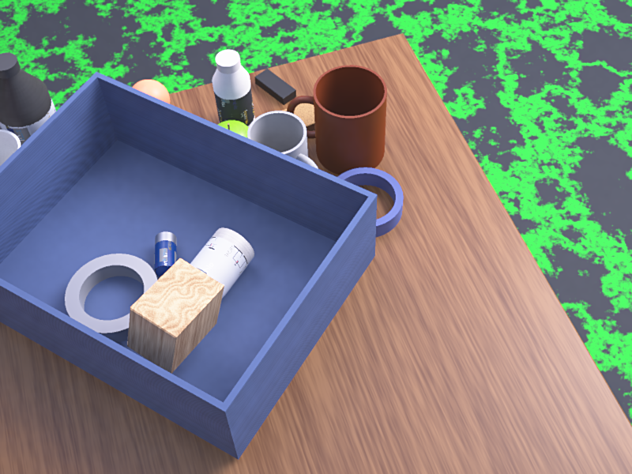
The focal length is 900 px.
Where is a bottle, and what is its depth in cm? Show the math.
Position in the image: (232, 89)
Edge pixels: (226, 50), (236, 120)
Size in the image = √((236 − 226)² + (120 − 50)²) = 71 px
Real size ≈ 9.6 cm
Depth = focal length × real size / size in the image = 900 × 9.6 / 71 = 121.7 cm
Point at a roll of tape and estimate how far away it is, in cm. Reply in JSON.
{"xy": [95, 276], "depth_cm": 107.2}
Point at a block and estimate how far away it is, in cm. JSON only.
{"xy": [275, 86], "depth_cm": 125.0}
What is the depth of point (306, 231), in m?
1.118
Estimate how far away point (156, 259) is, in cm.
107.5
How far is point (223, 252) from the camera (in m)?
1.039
